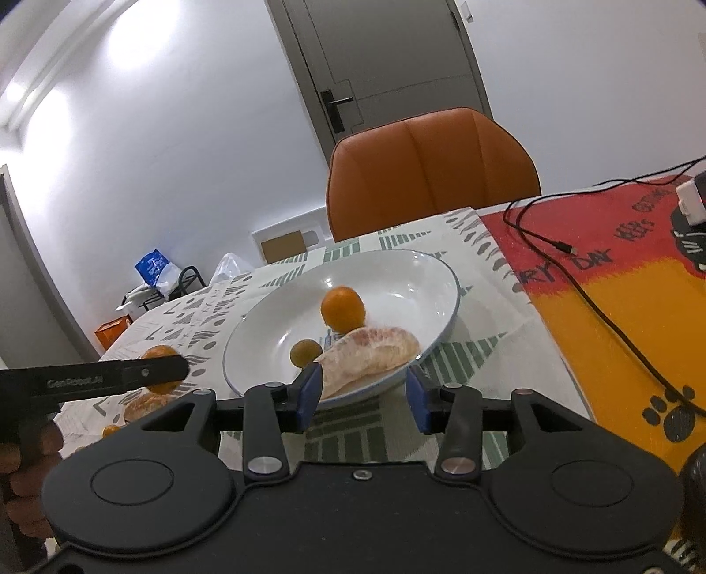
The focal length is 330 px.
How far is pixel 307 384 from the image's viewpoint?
0.104m

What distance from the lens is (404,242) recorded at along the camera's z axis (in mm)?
436

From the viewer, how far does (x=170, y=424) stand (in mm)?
72

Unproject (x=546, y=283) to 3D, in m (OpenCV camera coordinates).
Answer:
(0.170, -0.008, 0.272)

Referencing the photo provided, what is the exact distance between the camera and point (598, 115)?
63.2 cm

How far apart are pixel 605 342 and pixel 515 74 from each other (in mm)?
1277

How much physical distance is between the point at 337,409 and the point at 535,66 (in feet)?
3.978

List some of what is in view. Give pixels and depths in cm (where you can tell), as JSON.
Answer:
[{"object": "pomelo segment", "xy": [371, 353], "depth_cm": 23.5}, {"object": "held orange", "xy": [161, 353]}]

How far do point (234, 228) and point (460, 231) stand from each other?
1.629m

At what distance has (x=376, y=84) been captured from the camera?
1375mm

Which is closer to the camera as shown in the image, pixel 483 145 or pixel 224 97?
pixel 483 145

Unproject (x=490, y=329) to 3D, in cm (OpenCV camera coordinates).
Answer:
(9.4, 2.8, 23.0)

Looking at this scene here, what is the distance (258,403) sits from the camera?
0.267 feet

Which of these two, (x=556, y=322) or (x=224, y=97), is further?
(x=224, y=97)

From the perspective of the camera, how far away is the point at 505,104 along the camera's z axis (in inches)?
47.81

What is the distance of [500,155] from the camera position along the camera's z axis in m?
0.633

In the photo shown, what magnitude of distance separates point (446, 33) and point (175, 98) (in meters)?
1.469

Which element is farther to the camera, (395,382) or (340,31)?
(340,31)
